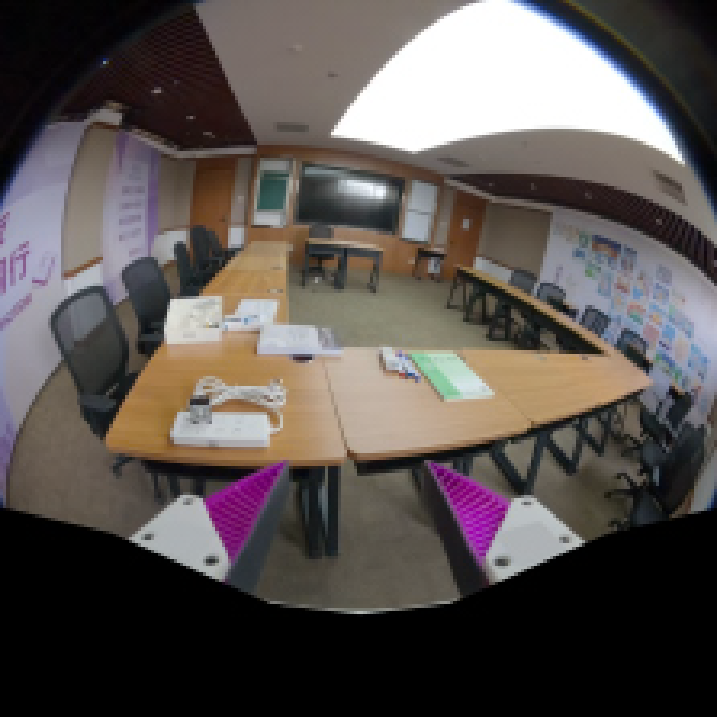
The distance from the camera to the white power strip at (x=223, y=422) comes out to 0.54 m.
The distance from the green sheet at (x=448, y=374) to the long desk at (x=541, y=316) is 2.56 m.
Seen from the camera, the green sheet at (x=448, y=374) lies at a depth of 0.92 m.
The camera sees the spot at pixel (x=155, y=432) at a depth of 0.49 m.
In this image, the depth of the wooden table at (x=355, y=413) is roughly 0.70 m.
